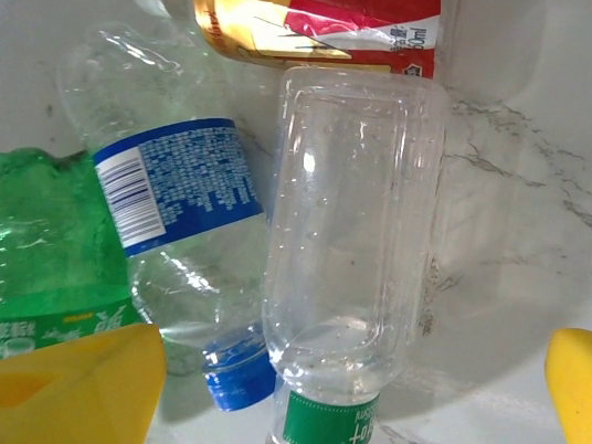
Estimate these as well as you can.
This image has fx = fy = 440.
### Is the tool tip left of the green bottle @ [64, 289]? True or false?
False

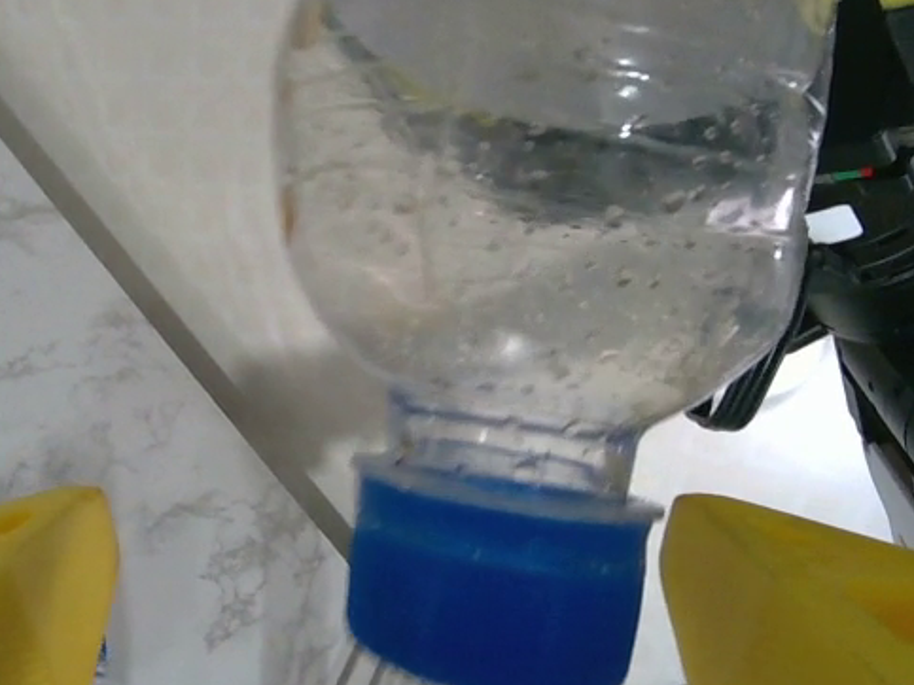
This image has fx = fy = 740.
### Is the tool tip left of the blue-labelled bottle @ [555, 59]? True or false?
True

